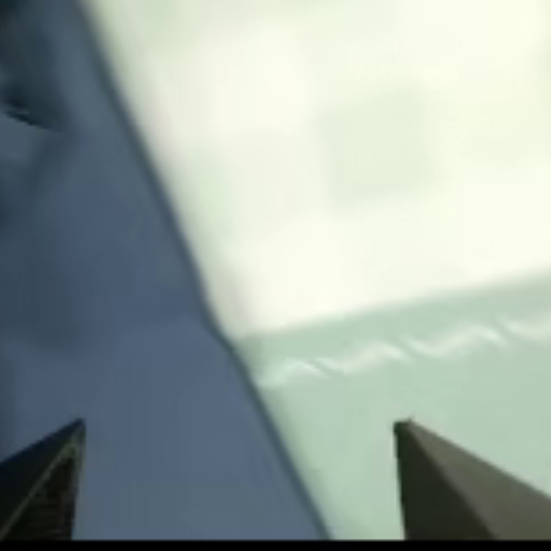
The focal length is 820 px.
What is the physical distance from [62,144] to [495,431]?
21.9 centimetres

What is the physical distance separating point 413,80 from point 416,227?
55mm

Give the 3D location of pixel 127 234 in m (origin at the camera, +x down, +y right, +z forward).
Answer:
(-0.018, -0.066, 0.362)

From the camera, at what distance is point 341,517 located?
0.362 metres

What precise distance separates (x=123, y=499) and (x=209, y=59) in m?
0.214

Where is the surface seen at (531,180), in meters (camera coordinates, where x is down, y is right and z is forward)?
(-0.034, 0.092, 0.300)

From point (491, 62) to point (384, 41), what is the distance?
0.039 m

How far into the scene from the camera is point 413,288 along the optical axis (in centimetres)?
32.5

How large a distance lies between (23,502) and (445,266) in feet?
0.684

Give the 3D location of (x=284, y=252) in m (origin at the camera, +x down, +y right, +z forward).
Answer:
(-0.010, 0.004, 0.340)

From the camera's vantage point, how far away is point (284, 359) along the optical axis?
0.352 m

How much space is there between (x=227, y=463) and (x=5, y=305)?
0.135 meters

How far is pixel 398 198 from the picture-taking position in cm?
31.8

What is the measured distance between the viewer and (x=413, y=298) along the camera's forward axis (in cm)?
32.7

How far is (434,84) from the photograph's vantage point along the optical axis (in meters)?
0.302

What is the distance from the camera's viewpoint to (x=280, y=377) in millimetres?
355

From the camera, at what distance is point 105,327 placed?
38.0 cm

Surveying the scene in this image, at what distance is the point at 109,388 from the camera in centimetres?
38.8
